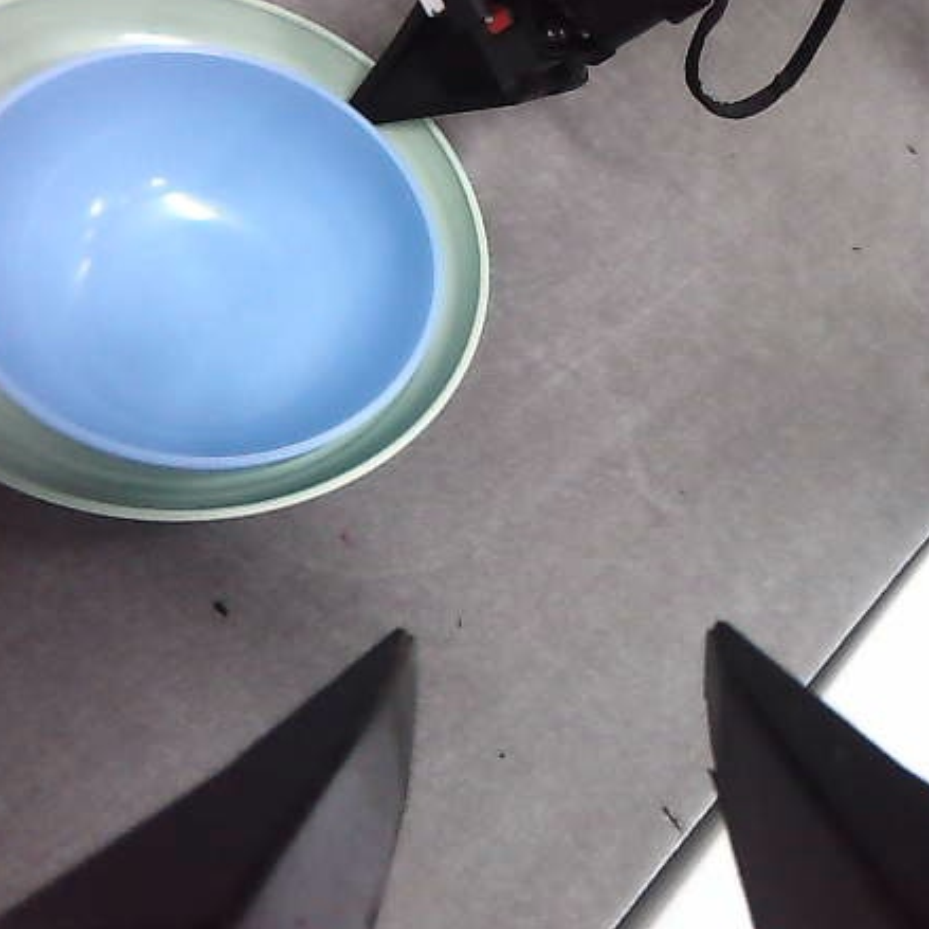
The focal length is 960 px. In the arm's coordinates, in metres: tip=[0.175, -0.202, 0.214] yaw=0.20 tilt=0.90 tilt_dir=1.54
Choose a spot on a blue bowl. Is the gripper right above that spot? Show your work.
Blue bowl: pixel (189, 265)
Going straight down, the gripper lands at: (390, 829)
Gap right in the picture ≈ -0.085 m
Gap up in the picture ≈ 0.173 m
Picture right, in the arm's axes = (cos(yaw), sin(yaw)) = (cos(0.20), sin(0.20)) = (0.980, 0.199)
Picture up, in the arm's axes = (-sin(yaw), cos(yaw)) = (-0.199, 0.980)
Move = gap right × picture right + gap up × picture up = -0.085 × (0.980, 0.199) + 0.173 × (-0.199, 0.980) = (-0.118, 0.153) m
Goal = tip + move = (0.175, -0.202) + (-0.118, 0.153) = (0.057, -0.049) m
Distance to move = √((-0.118)² + 0.153²) = 0.193 m
Lined up (within 0.02 m)? 0.193 ≥ 0.02, so no
